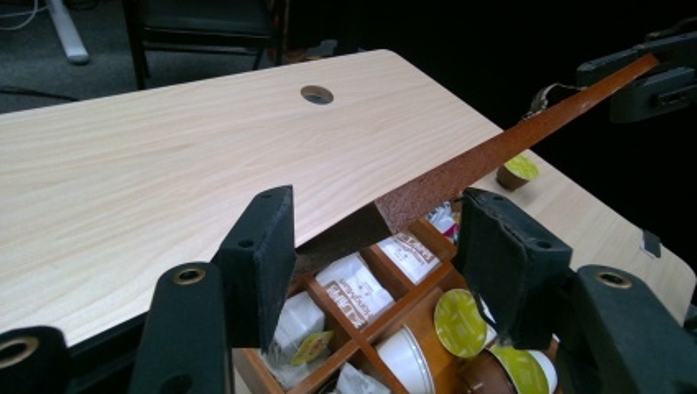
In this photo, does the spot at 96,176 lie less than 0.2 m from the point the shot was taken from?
nope
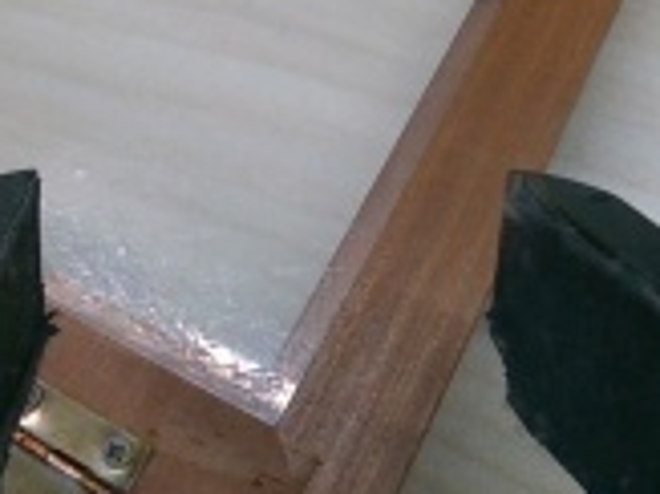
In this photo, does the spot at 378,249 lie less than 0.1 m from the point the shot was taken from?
nope
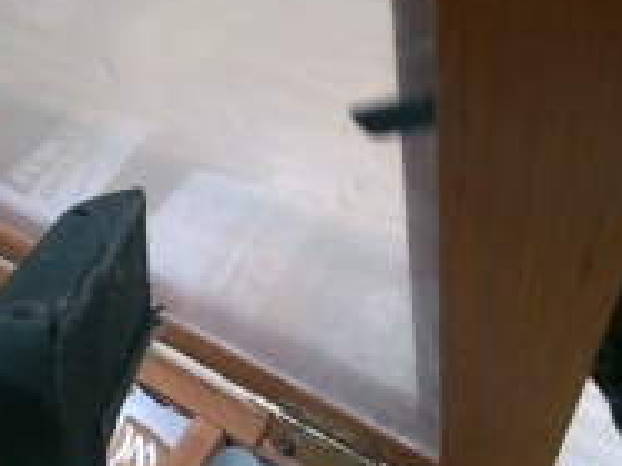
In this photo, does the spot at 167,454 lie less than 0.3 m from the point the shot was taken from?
yep
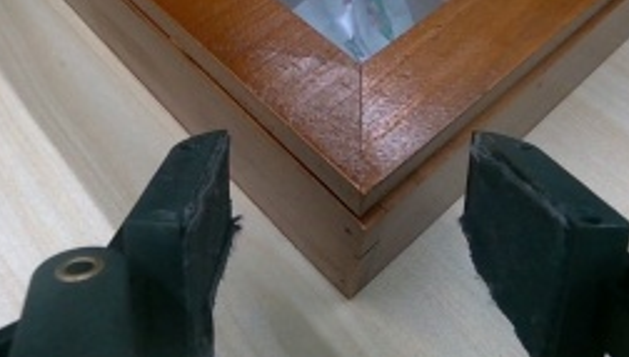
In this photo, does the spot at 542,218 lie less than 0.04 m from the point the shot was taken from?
nope
